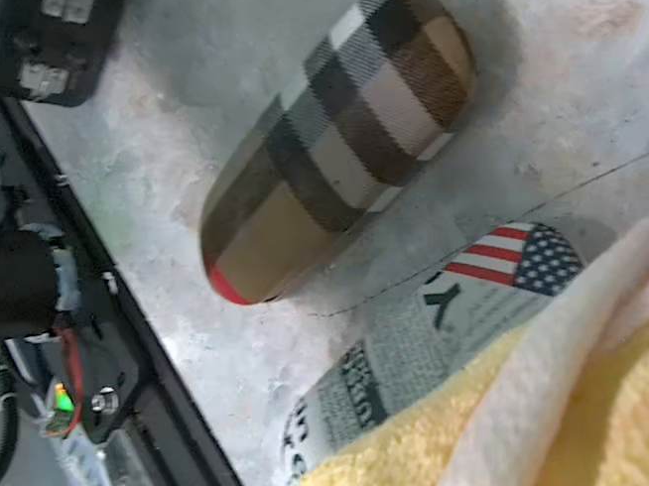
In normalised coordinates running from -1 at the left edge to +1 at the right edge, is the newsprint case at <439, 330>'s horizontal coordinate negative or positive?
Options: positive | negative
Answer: positive
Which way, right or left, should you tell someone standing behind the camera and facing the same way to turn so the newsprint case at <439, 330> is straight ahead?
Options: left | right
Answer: right
